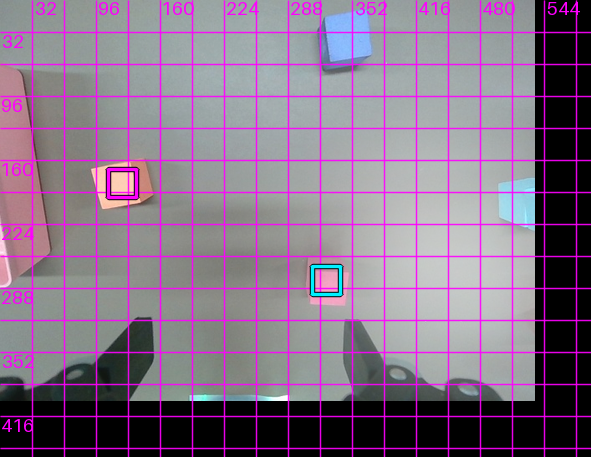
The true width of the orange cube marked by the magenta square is 3 inches.
